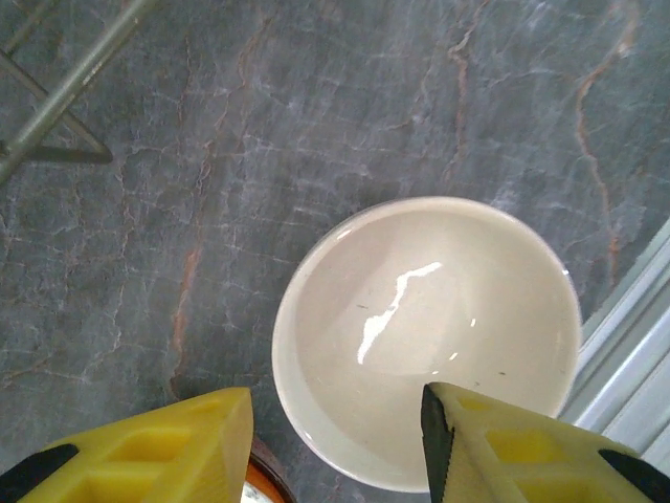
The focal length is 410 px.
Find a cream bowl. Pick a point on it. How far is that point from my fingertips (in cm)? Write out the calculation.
Where the fingertips would meet: at (335, 405), depth ≈ 9.4 cm
Cream bowl: at (429, 335), depth ≈ 19.6 cm
Ahead = object depth - fingertip depth = 19.6 - 9.4 = 10.2 cm
Right of the fingertips ≈ 4.6 cm
Down from the fingertips ≈ 0.5 cm
Distance = √(ahead² + right² + down²) = √(10.2² + 4.6² + 0.5²) = 11.2 cm
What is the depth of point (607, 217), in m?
0.210
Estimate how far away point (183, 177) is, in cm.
19.4
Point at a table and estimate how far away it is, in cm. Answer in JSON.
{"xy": [314, 126], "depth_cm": 19.4}
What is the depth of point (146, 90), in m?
0.187
